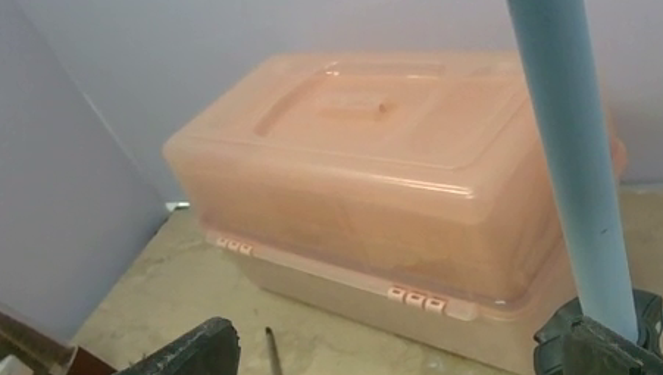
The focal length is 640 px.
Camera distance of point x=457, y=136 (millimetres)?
474 mm.
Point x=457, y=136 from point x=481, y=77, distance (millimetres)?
83 mm.
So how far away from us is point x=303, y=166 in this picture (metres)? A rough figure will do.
0.54 m.
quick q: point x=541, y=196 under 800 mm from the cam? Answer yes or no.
Yes.
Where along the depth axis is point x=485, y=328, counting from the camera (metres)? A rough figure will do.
0.48 m.
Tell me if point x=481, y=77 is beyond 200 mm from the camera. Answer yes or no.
Yes.
